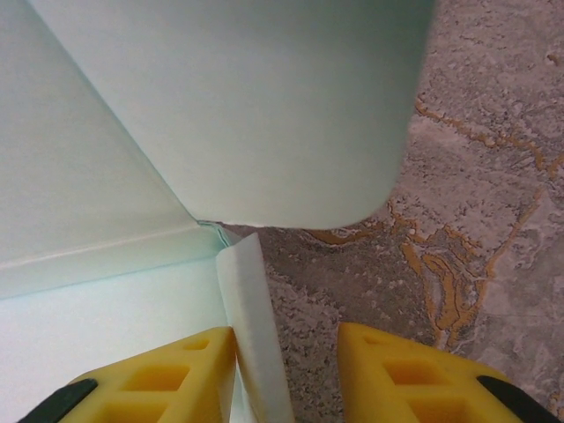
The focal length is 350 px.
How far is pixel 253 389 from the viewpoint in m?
0.092

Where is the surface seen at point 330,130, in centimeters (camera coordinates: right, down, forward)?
(1.4, -2.4, 10.1)

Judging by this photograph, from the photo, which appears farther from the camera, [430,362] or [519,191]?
[519,191]

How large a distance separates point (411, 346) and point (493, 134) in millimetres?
68

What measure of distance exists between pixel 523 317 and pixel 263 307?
0.073m

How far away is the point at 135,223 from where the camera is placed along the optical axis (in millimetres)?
110

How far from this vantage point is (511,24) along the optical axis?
0.104m

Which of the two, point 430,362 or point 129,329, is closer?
point 430,362

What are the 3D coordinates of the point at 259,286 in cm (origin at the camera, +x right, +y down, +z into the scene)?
(-0.7, 2.2, 9.9)

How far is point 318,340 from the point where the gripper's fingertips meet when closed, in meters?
0.016

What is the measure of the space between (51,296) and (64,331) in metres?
0.013

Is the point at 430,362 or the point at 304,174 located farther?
the point at 304,174

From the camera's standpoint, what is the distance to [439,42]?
0.353 ft

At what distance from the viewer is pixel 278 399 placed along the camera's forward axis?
9.3cm

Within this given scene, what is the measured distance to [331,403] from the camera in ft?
0.336

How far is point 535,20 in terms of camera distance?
4.07 inches

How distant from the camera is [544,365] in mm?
94

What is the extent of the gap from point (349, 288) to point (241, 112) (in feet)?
0.208

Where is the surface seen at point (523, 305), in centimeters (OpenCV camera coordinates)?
(6.8, 2.6, 9.6)

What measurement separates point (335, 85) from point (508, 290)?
0.077 metres

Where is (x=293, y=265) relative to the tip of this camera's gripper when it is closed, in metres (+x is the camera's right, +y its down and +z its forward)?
(0.002, -0.018, 0.015)

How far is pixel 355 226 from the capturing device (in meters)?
0.106

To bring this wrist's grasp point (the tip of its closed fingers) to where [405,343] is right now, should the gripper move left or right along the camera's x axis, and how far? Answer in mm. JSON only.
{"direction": "right", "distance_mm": 27}

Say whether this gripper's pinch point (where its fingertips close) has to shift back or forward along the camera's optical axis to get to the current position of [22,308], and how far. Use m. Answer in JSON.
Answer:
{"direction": "forward", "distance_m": 0.021}
